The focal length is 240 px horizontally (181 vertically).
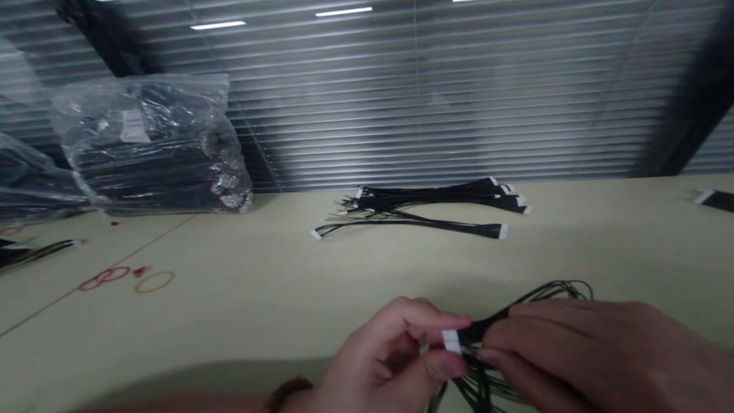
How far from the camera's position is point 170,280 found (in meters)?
0.363

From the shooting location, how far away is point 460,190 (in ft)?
1.655

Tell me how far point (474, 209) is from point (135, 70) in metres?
0.703

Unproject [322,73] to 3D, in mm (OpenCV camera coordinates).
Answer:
(-88, -356, 491)

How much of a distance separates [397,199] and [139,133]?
1.668 feet

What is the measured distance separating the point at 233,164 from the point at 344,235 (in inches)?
11.77

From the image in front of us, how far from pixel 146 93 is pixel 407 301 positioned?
2.031 feet

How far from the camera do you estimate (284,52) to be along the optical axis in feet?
1.523

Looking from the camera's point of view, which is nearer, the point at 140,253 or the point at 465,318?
the point at 465,318

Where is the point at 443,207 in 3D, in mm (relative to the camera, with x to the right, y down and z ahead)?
(144, 2, 450)

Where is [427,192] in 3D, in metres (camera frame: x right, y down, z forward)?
(0.130, -0.039, 0.508)

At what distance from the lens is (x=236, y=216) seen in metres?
0.512

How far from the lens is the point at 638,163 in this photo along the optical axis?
0.493m

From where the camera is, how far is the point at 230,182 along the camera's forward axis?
1.652 feet

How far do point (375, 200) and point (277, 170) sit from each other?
296 mm

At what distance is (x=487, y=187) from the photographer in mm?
501

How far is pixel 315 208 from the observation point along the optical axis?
498 millimetres

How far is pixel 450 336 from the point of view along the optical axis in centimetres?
14.1

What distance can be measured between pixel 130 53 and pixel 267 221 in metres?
0.464
